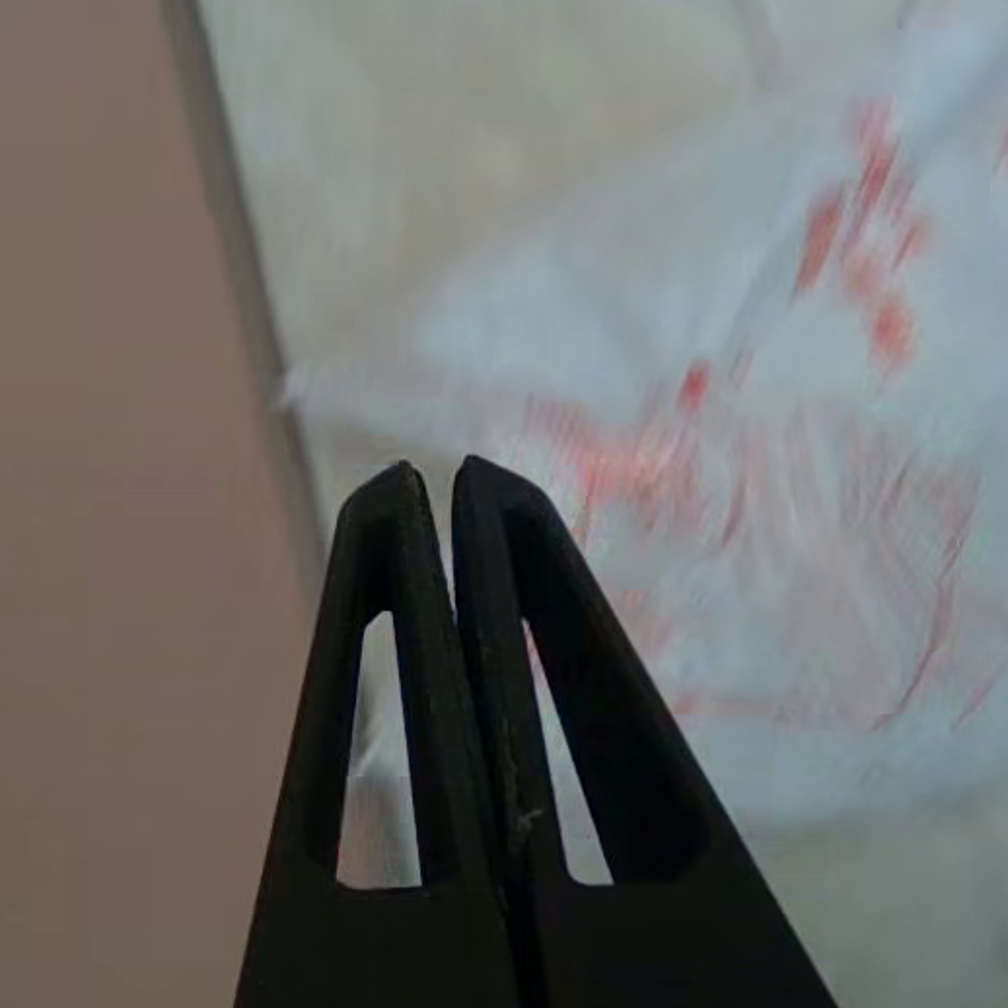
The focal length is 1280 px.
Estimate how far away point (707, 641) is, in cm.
59.1
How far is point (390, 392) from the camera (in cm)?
60.5
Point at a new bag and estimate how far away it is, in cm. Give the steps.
Location: (841, 429)
Endpoints: (654, 155), (945, 796)
Apparent span = sqrt((945 - 654)^2 + (796 - 155)^2) = 704 px
Actual span ≈ 33.5 cm
Distance from the camera = focal length * actual span / apparent span = 1280 * 33.5 / 704 = 60.9 cm
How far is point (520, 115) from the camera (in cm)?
76.1
